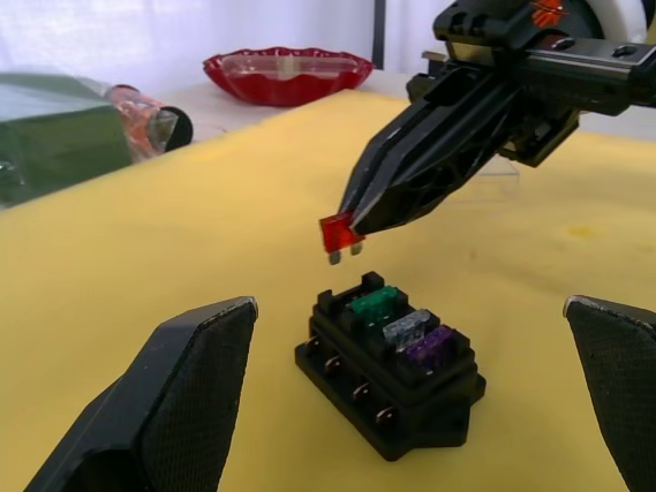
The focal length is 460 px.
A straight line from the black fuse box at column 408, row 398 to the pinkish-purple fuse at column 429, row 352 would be 0.017 meters long.
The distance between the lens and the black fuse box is 0.153 meters.
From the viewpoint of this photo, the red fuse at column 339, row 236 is 0.167 meters away.
